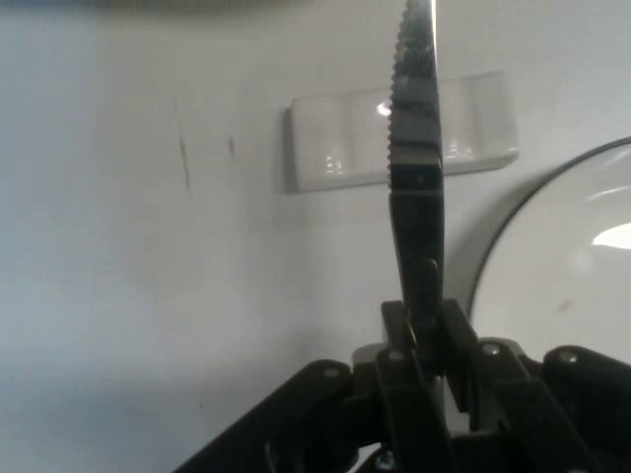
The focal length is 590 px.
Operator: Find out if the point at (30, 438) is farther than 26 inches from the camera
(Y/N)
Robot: N
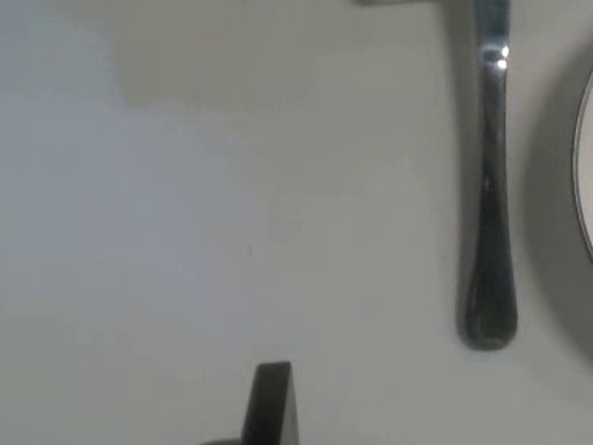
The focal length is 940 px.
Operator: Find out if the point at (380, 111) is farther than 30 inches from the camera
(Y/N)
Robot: N
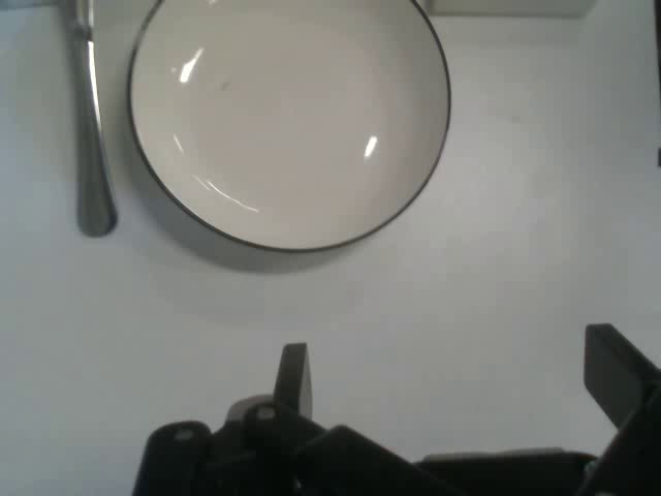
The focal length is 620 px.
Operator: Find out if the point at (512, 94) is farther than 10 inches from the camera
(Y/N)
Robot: Y
